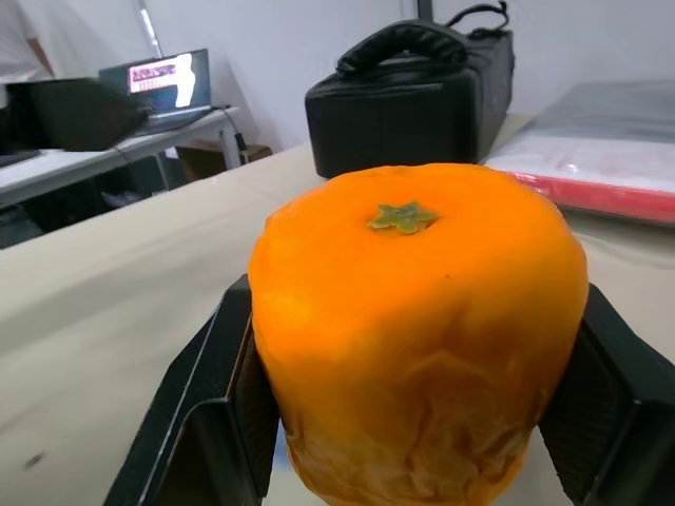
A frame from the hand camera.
How far back from the lens is the fruit at (x=421, y=328) in centimetres? No need to be exact. Write numbers in words. -> five centimetres
distance the point at (x=69, y=101) and the fruit at (x=421, y=328)
I need it in centimetres. No need to be exact. Write numbers in words. -> seventeen centimetres
What's the depth of the point at (x=253, y=485) in this frame in centimetres? No need to be exact. Write numbers in words. -> six centimetres
The point at (x=406, y=76) or the point at (x=467, y=426), farther from camera? -> the point at (x=406, y=76)
How far away from the viewer does the point at (x=69, y=101) sit in centimetres? No need to be exact. Write numbers in words. -> sixteen centimetres
From where this photo was taken, how far away is the point at (x=251, y=430) in centimetres? No need to be exact. Write numbers in words. -> six centimetres
distance camera the point at (x=397, y=464)
I need it in centimetres. No need to be exact. Write numbers in words. -> six centimetres
